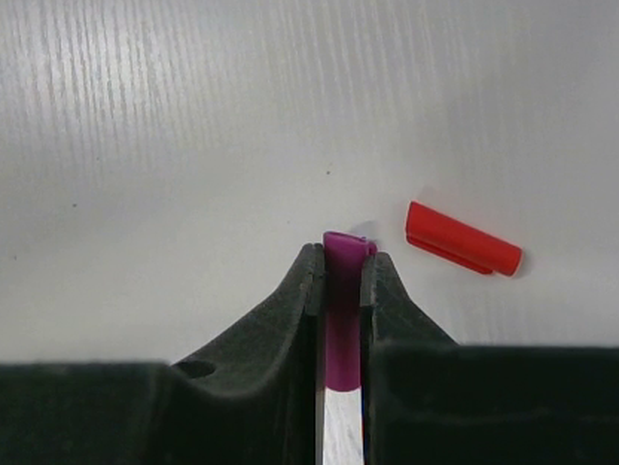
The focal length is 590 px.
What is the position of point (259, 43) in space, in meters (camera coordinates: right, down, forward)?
(-0.018, -0.068, 0.212)

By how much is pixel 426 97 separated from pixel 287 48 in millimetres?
53

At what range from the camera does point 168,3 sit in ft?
0.711

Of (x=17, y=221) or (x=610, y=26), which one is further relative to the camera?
(x=17, y=221)

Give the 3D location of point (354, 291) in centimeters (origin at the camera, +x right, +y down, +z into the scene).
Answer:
(1.2, 1.4, 14.7)

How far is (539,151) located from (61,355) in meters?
0.194

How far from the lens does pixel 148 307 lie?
229 millimetres

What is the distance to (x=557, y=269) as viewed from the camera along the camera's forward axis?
199mm

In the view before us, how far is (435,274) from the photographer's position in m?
0.207

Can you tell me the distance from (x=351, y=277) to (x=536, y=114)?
0.099 m

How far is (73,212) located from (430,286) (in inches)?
5.38

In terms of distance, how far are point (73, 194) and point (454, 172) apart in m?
0.143

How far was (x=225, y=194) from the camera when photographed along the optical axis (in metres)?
0.219

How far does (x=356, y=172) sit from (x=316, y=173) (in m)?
0.015

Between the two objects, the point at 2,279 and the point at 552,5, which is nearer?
the point at 552,5

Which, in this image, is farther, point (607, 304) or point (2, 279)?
point (2, 279)

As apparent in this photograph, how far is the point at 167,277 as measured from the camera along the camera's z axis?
0.743ft

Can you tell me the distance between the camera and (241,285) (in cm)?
22.1

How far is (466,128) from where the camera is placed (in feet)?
0.657

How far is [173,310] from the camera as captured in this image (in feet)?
0.745

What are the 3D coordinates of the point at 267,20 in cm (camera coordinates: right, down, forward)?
(-1.5, -7.7, 21.0)
